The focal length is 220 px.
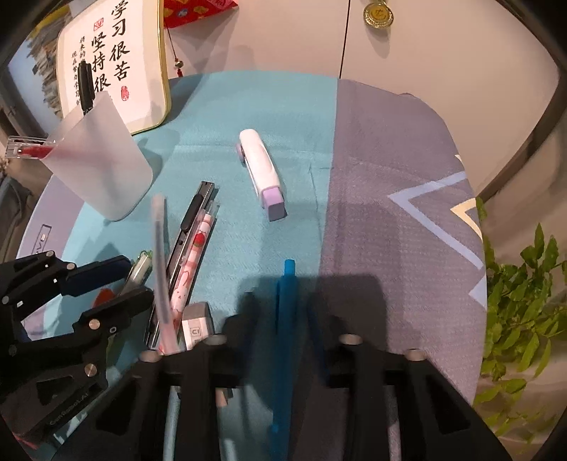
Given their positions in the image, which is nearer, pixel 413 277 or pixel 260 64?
pixel 413 277

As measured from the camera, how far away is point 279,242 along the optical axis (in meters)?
0.142

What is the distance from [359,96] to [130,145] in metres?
0.257

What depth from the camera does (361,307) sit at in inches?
4.86

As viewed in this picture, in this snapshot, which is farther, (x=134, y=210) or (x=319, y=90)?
(x=319, y=90)

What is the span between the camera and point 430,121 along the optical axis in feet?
0.672

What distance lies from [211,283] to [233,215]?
51mm

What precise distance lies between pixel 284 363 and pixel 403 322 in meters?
0.079

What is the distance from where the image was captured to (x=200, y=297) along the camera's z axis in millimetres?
128

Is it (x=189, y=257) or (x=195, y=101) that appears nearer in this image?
(x=189, y=257)

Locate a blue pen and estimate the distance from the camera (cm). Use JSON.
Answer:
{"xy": [285, 336], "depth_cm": 11.4}

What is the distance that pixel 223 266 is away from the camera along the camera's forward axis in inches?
5.37

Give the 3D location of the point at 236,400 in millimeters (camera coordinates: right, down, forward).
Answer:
(-27, 93, 102)

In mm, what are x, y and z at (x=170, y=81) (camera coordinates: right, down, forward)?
(-188, -273, 260)

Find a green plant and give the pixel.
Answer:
[524, 294]

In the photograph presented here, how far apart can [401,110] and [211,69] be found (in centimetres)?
48.7

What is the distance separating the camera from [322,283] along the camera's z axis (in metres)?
0.131

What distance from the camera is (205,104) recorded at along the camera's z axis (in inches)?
8.46

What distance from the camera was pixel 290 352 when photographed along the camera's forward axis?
0.113 m
